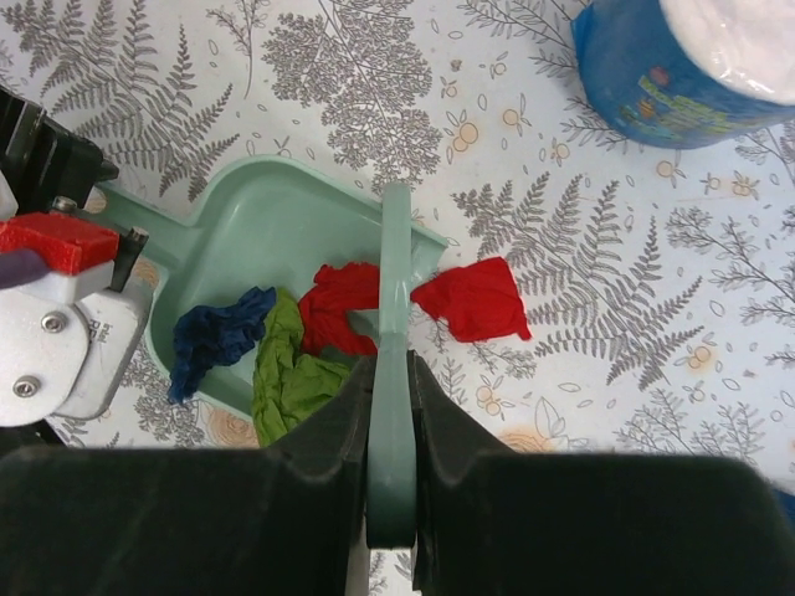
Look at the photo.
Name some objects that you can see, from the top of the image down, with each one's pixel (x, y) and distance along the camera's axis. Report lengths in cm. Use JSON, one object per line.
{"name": "blue container", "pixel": [635, 72], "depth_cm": 20.1}
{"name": "green plastic dustpan", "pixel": [262, 221], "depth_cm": 28.4}
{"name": "red cloth", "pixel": [68, 245], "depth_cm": 10.7}
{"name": "red cloth", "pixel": [481, 301], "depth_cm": 27.4}
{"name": "red cloth", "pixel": [324, 307], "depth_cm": 27.5}
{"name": "dark blue cloth", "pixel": [206, 337], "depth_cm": 27.0}
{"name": "green cloth", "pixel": [290, 386], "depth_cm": 26.4}

